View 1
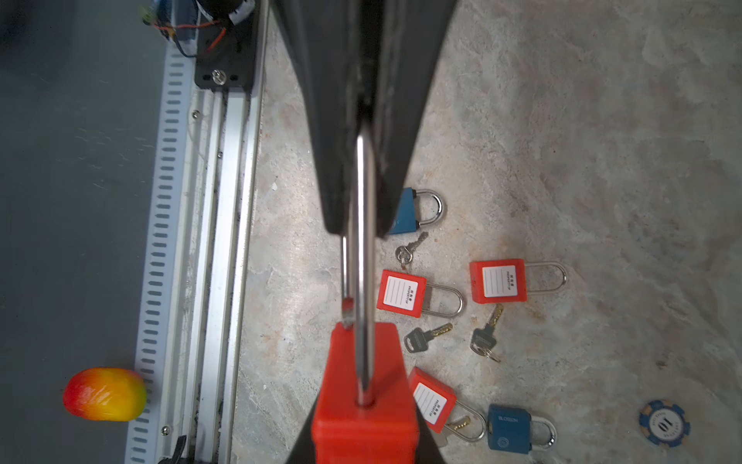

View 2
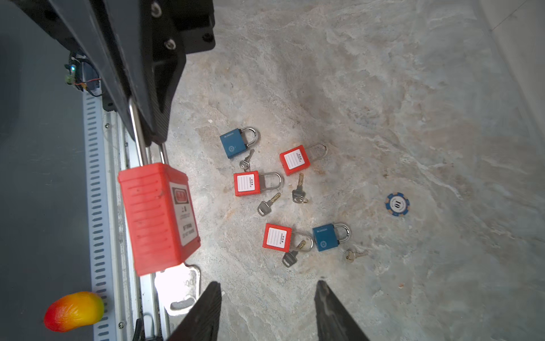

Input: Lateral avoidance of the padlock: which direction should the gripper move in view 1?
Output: left
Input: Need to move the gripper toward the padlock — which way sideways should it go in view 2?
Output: left
